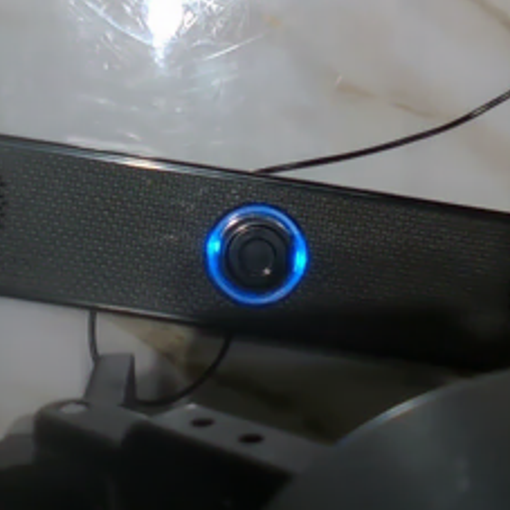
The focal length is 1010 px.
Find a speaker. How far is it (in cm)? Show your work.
Location: (304, 263)
Opposite edges: (246, 333), (270, 178)
Apparent size = √((270 − 246)² + (333 − 178)²) = 157 px
Physical size ≈ 5.8 cm
Depth = focal length × physical size / apparent size = 1010 × 5.8 / 157 = 37.3 cm
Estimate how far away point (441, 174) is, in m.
0.426
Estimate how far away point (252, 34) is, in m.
0.426
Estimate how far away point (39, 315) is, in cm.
43.0
